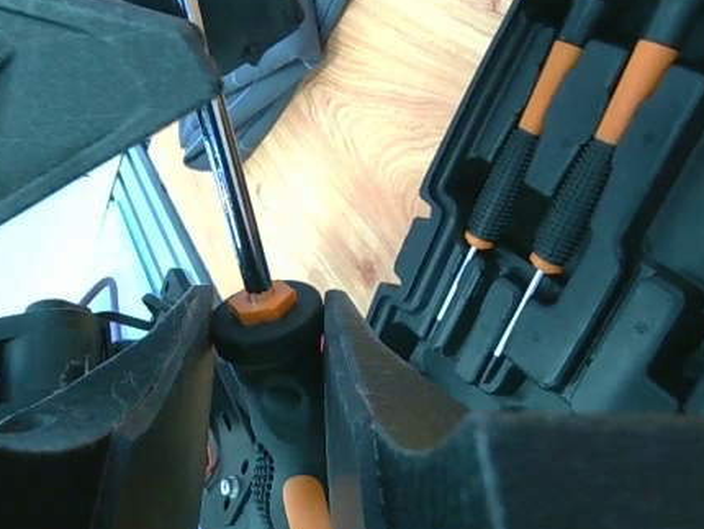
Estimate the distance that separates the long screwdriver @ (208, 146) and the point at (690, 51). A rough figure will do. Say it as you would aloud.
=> One hundred fifty-two millimetres.
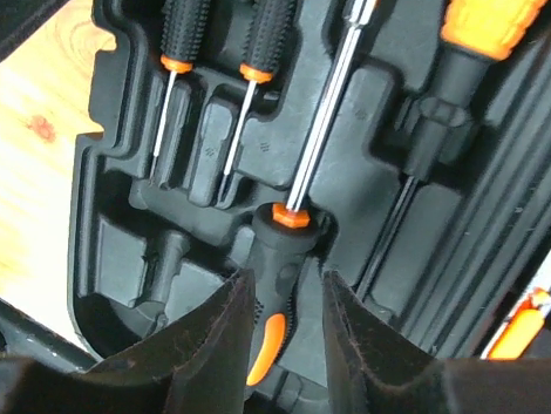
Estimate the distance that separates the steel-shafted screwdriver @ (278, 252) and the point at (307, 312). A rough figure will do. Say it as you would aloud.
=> Thirty-eight millimetres.
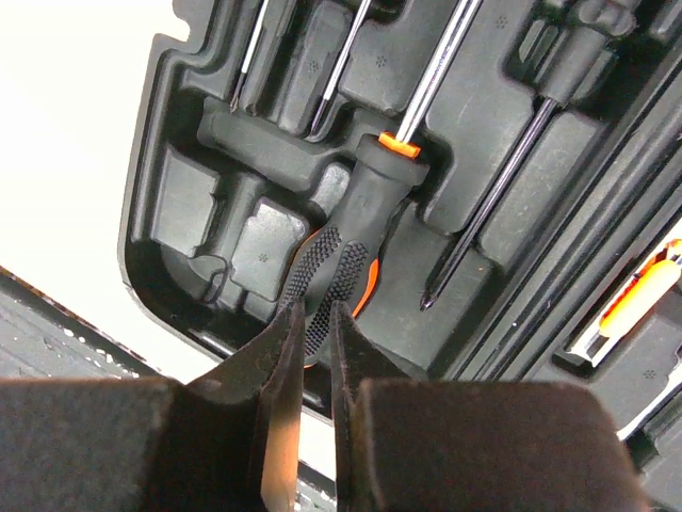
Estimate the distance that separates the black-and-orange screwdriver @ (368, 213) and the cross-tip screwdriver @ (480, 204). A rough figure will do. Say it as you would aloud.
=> Thirty-four millimetres.
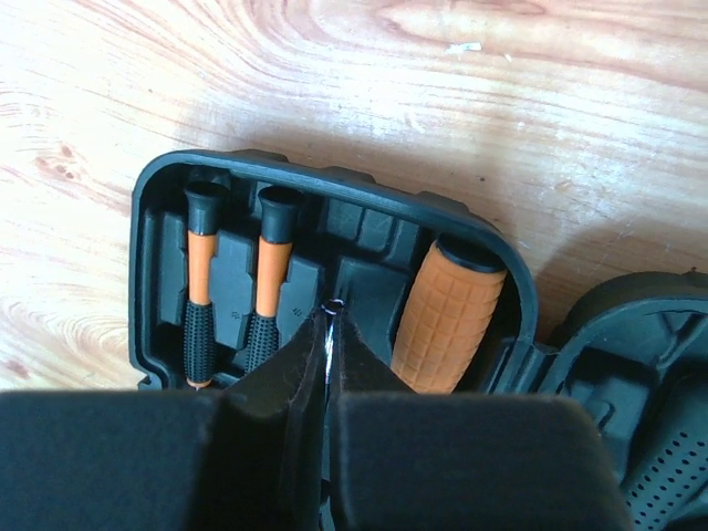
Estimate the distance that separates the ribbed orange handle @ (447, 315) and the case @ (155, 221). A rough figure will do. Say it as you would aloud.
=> One hundred eight millimetres.
